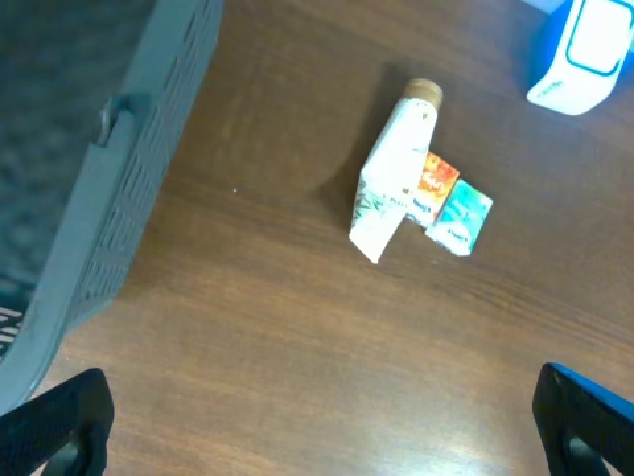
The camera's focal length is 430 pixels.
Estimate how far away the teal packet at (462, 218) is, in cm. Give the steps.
True span ≈ 7.8 cm
Edge pixels: (445, 246), (480, 191)
Apparent span = √((480 − 445)² + (246 − 191)²) = 65 px
Distance = focal length × true span ÷ apparent span = 430 × 7.8 ÷ 65 = 51.6 cm
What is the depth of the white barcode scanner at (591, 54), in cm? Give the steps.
True span ≈ 10.3 cm
Edge pixels: (542, 36), (621, 66)
Apparent span = √((621 − 542)² + (66 − 36)²) = 85 px
Distance = focal length × true span ÷ apparent span = 430 × 10.3 ÷ 85 = 52.1 cm
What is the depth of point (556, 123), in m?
0.57
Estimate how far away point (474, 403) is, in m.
0.50
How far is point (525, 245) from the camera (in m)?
0.54
